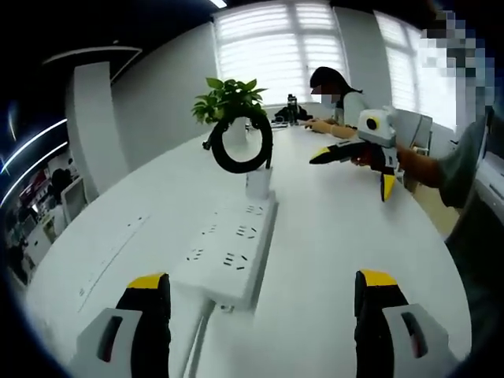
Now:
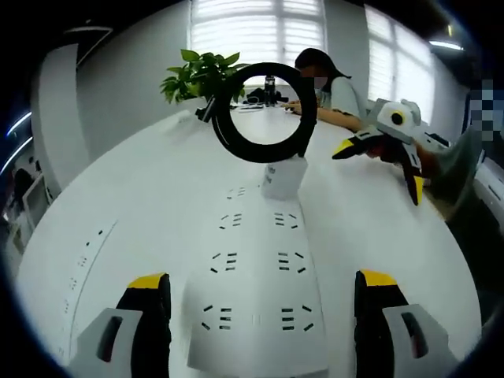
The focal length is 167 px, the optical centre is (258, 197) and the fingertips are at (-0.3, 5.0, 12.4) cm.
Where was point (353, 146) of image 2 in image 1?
[330, 152]
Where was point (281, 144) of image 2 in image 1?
[254, 159]
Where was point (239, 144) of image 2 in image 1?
[227, 161]
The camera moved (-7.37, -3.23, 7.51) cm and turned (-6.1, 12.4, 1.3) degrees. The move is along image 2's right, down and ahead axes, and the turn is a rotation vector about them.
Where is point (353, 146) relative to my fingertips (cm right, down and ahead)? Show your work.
Same point in image 1: (330, 152)
Lens distortion: too large to triangulate
Depth ≈ 25.0 cm
Right of the camera ≈ 16.7 cm
Down from the camera ≈ -9.1 cm
From the fingertips = (right, down, depth) - fingertips = (16.7, -9.1, 25.0) - (-0.3, 5.0, 12.4) = (17.0, -14.1, 12.6) cm
Between the fingers? no
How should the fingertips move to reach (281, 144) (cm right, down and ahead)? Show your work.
Same point in image 1: (254, 159)
Lens distortion: small
With the camera's turn undone = (254, 159) rotated by (6.1, -12.4, -1.3) degrees = (215, 139)
Disparity in x = 215 - 281 = -66 px
Pixels from centre = 215 - 258 = -43 px
Depth = (focal length * move right - pixels from centre * move ahead) / disparity = (167 * (-7.37) - (-43) * 7.51) / (-66) = (-1230.79 - (-322.93)) / (-66) = -907.86 / (-66) = 13.8 cm
Right of the camera ≈ 1.9 cm
Down from the camera ≈ -4.6 cm
From the fingertips = (right, down, depth) - fingertips = (1.9, -4.6, 13.8) - (-0.3, 5.0, 12.4) = (2.2, -9.6, 1.4) cm
Between the fingers? no
